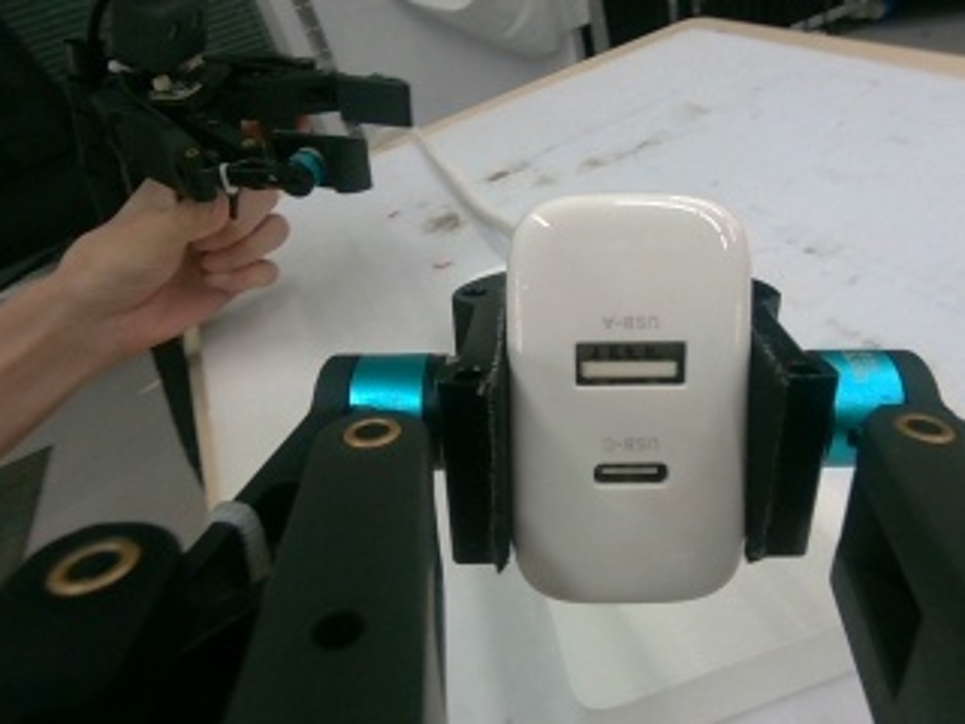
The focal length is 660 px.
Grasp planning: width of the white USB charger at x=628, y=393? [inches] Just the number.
1.3
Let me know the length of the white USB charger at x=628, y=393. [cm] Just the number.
5.8
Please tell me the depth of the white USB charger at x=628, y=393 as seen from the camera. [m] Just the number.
0.092
